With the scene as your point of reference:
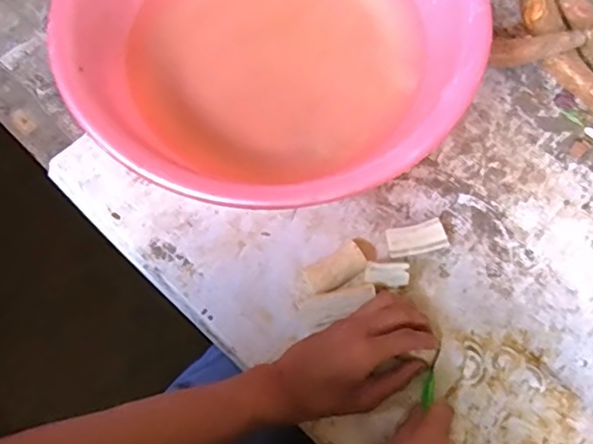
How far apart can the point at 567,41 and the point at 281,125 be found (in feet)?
1.045

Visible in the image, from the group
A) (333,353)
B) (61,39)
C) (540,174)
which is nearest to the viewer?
(333,353)

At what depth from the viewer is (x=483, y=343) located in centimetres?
53.7

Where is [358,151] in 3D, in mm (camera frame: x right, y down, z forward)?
(64, -73, 588)

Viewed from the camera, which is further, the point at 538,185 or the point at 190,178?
the point at 538,185

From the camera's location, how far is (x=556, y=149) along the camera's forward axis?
1.980 ft

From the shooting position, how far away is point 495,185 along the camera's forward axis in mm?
592

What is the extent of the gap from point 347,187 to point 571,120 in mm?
303

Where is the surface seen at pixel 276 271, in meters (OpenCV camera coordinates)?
(-0.019, 0.047, 0.567)

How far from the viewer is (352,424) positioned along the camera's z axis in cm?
52.5

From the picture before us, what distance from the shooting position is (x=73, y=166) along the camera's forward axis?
2.025ft

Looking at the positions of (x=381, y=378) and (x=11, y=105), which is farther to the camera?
(x=11, y=105)

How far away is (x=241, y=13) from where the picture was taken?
0.652m

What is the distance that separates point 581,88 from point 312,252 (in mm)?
340

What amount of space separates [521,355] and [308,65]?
14.52 inches

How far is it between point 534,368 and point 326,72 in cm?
36.4

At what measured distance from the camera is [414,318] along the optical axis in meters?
0.512

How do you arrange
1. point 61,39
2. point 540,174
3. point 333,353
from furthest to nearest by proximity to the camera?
point 540,174 > point 61,39 > point 333,353

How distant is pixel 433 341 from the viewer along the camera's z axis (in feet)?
1.679

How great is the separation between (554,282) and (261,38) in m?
0.406

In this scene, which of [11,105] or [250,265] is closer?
[250,265]

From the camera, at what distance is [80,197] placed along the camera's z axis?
2.004ft

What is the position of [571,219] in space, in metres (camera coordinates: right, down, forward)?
(0.281, -0.003, 0.578)
